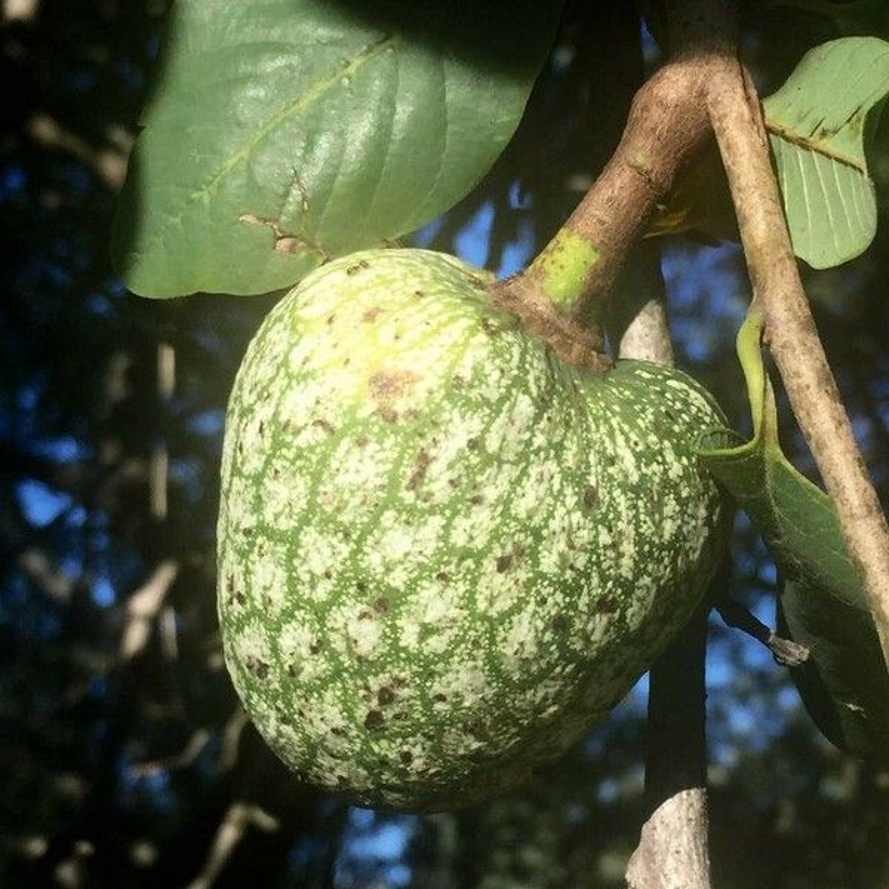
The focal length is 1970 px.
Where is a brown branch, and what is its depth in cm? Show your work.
Location: (611, 215)
Edge pixels: (543, 337), (700, 58)
Size in pixels = sqrt((700 - 543)**2 + (337 - 58)**2) = 320 px
Actual size ~ 6.1 cm
Distance from the camera = focal length * actual size / size in pixels = 1970 * 6.1 / 320 = 37.6 cm
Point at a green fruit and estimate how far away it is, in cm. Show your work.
Location: (446, 531)
Edge pixels: (446, 260), (446, 806)
Size in pixels = 806 - 260 = 546 px
Actual size ~ 9.6 cm
Distance from the camera = focal length * actual size / size in pixels = 1970 * 9.6 / 546 = 34.6 cm
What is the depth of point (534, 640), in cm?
33.9
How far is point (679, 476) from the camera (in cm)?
35.6
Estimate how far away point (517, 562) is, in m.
0.335
